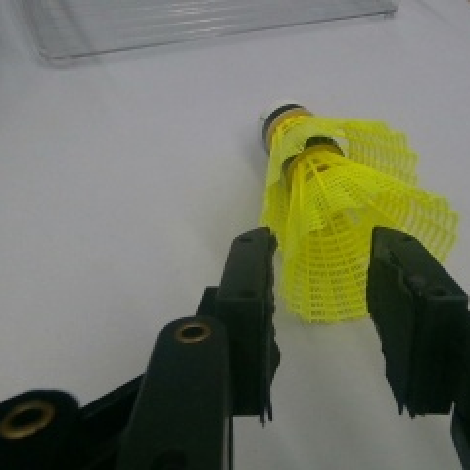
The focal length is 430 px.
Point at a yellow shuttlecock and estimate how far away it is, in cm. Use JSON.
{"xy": [341, 190], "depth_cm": 14.6}
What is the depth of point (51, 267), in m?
0.159
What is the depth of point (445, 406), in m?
0.076
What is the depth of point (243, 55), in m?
0.260
